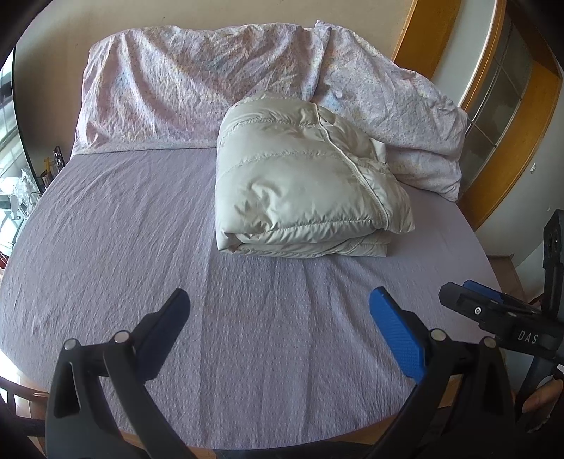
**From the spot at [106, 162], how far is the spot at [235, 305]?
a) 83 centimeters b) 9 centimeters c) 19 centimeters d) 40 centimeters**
d

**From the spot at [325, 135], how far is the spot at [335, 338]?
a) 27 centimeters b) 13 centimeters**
a

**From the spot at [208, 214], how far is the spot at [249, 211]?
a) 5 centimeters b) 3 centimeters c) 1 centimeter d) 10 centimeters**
d

